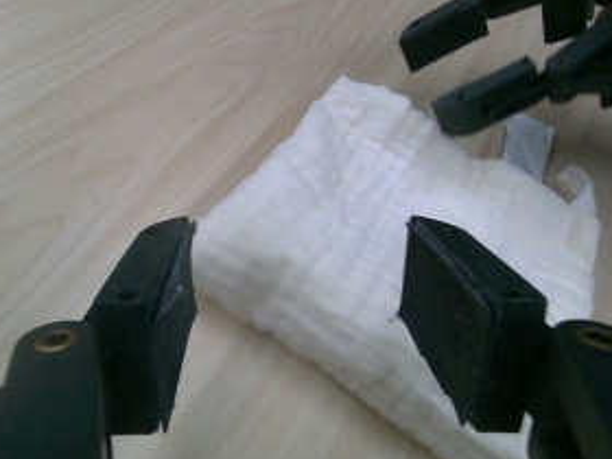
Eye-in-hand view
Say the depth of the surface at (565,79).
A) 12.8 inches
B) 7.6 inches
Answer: B
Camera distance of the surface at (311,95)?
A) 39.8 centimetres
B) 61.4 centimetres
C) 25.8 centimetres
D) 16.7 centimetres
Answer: C
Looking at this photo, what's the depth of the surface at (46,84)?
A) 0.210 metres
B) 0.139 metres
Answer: A
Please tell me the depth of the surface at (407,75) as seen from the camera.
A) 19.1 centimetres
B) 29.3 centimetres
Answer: B
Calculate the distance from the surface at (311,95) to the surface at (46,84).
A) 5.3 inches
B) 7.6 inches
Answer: A
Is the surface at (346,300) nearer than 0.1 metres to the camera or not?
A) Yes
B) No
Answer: B
